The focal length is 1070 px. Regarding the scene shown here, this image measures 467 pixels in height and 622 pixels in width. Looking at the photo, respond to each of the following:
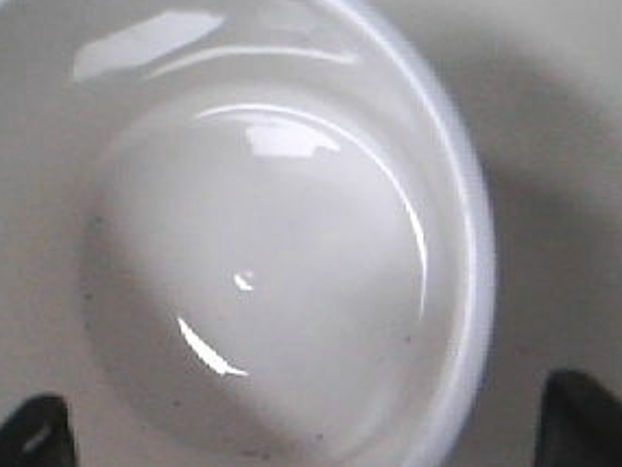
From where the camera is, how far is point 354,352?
0.726ft

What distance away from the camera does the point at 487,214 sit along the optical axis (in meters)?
0.14

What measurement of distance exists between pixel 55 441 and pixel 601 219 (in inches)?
5.90

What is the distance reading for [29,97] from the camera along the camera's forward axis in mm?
179

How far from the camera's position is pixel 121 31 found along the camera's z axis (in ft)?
0.58

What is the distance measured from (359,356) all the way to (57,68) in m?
0.09

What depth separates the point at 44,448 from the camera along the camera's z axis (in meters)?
0.10

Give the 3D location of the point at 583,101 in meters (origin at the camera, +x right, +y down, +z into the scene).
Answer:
(0.057, -0.028, 0.226)

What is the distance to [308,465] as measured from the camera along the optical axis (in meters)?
0.22

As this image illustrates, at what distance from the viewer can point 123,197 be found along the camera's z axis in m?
0.23

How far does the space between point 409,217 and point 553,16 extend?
2.11 inches

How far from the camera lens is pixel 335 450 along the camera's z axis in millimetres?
220

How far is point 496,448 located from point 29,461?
144 mm

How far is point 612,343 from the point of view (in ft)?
0.73

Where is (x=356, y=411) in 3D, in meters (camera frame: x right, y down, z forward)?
(0.009, 0.036, 0.220)

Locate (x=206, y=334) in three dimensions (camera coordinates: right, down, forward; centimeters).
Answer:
(-2.2, 2.1, 22.4)

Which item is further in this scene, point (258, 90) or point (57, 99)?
point (258, 90)

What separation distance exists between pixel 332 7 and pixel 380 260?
3.24 inches

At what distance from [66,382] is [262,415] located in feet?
0.13

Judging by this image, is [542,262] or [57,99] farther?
[542,262]
